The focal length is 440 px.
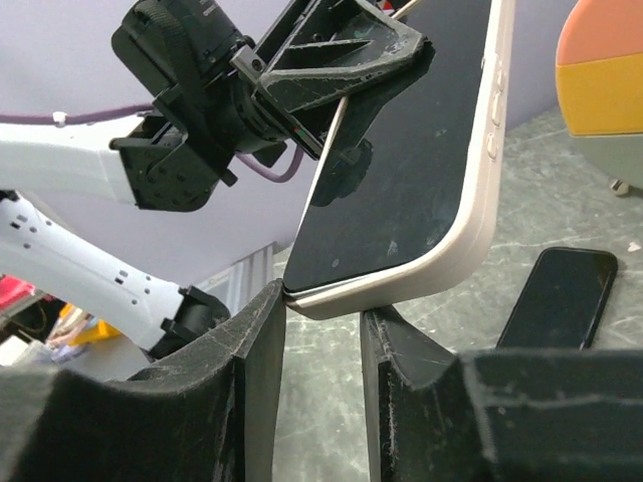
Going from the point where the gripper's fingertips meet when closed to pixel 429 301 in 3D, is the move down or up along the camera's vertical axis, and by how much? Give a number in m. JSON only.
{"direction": "down", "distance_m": 0.054}

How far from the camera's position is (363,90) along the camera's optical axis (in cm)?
18.0

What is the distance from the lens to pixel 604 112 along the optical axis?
16.03 inches

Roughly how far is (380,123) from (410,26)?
0.062m

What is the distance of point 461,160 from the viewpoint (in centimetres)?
10.6

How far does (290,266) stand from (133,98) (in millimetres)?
629

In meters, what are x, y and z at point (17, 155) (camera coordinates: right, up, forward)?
(-0.234, 0.066, 0.345)

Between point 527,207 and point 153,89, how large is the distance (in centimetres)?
45.4

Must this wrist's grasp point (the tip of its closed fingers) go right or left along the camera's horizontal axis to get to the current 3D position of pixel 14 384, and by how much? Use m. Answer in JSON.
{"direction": "left", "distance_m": 0.025}

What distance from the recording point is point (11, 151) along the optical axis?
13.54 inches

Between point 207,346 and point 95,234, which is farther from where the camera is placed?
point 95,234

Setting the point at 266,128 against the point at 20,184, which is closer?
the point at 266,128

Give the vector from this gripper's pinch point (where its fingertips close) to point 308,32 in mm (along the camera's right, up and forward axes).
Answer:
(-8, 122, 68)

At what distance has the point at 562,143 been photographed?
600 millimetres

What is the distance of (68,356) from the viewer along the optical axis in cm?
89.5

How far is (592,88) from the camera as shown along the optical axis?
1.313ft

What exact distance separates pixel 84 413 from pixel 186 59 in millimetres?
281

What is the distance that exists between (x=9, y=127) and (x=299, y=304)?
343 mm

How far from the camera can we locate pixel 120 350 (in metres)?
0.807

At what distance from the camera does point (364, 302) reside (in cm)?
11.5

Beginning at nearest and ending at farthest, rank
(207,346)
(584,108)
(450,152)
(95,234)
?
(207,346), (450,152), (584,108), (95,234)

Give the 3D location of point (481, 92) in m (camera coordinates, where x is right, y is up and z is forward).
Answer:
(0.044, 0.040, 0.116)

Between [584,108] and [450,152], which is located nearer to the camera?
[450,152]

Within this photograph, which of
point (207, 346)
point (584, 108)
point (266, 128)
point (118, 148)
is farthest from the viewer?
point (584, 108)

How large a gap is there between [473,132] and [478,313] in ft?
1.299

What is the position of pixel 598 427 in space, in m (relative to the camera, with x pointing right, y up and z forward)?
(0.020, -0.013, 0.030)

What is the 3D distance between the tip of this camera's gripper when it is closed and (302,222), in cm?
2.6
